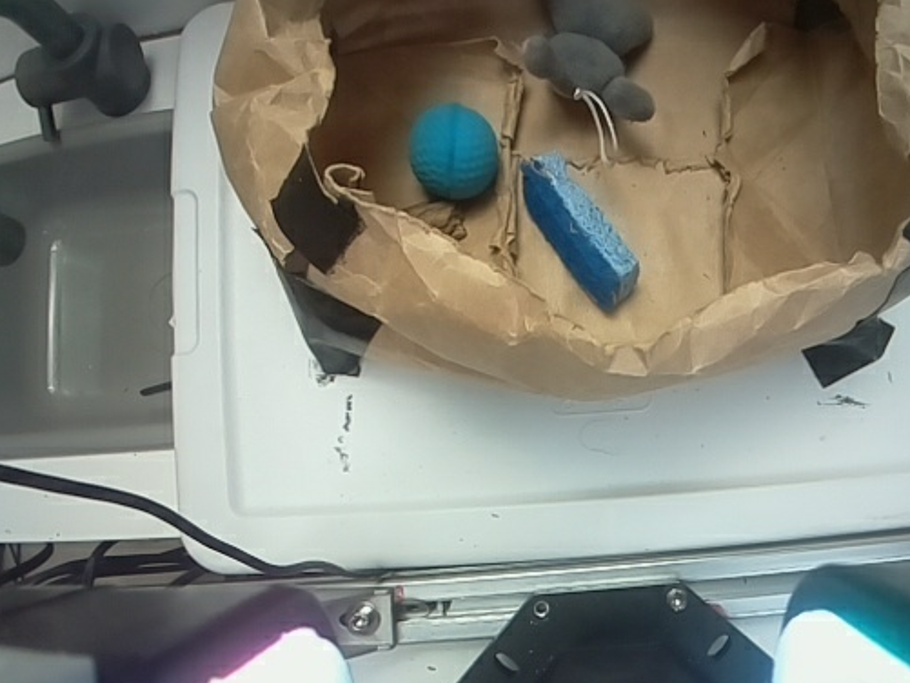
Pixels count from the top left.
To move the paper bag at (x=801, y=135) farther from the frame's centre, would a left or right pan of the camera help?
left
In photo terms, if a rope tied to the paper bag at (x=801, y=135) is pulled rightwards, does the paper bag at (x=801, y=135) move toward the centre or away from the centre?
away from the centre
